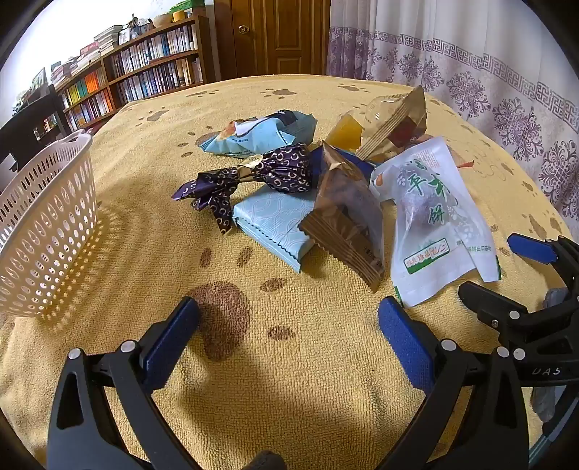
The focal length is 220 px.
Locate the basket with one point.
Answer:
(47, 231)

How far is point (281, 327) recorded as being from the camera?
10.6cm

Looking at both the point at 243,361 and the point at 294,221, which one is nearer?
the point at 243,361

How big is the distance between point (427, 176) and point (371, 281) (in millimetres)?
74

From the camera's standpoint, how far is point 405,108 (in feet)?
0.43

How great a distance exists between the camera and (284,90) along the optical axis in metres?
0.34

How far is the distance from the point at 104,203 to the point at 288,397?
8.81 inches

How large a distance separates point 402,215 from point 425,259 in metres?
0.03

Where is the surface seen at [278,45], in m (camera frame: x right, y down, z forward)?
(-0.063, -1.379, 1.159)

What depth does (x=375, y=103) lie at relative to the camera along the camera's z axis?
0.15 m

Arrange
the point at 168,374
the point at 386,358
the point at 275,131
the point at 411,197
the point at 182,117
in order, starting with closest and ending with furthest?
the point at 168,374
the point at 386,358
the point at 411,197
the point at 275,131
the point at 182,117

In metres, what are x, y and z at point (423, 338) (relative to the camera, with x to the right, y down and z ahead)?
(0.053, 0.040, 0.069)

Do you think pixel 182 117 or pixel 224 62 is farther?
pixel 224 62

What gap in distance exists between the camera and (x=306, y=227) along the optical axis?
0.299ft

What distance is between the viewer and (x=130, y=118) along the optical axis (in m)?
0.29

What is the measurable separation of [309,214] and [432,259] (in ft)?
0.26

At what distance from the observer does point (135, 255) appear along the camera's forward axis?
0.13 m

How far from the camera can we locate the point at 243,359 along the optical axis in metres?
0.10
